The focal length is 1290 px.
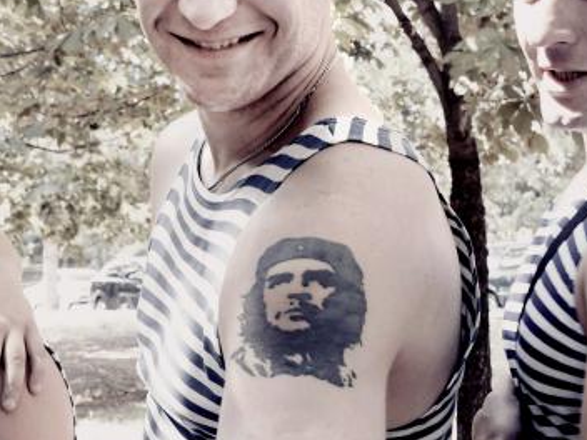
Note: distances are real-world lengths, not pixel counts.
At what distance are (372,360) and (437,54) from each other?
837 cm

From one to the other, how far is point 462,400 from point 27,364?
25.4ft

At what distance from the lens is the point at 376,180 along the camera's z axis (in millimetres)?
1762

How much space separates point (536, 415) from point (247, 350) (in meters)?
0.69

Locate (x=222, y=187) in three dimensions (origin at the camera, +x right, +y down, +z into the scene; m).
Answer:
(-0.11, -0.05, 2.02)

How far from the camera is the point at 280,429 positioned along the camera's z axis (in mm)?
1547

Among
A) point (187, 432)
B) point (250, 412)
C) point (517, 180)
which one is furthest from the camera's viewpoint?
point (517, 180)

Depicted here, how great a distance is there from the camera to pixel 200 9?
74.9 inches

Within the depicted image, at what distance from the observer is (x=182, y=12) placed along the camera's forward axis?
1.92m

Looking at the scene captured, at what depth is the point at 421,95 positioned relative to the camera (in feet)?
54.1

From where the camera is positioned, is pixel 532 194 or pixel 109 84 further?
pixel 532 194

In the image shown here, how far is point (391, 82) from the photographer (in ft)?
56.3

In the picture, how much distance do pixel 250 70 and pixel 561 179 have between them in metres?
38.8

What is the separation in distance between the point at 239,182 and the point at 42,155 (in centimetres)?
1345

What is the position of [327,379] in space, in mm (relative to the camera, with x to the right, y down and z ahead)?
(42, 196, 1580)

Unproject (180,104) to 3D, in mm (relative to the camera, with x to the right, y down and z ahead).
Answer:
(-1085, -1113, 12466)

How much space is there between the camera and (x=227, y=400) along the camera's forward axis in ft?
5.34

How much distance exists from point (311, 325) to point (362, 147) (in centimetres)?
32

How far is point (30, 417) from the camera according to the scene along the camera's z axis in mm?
2590

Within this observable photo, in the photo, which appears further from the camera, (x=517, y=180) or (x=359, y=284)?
(x=517, y=180)

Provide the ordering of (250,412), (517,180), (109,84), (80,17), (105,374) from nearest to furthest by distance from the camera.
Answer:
(250,412)
(80,17)
(109,84)
(105,374)
(517,180)

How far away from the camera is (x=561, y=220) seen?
6.96ft
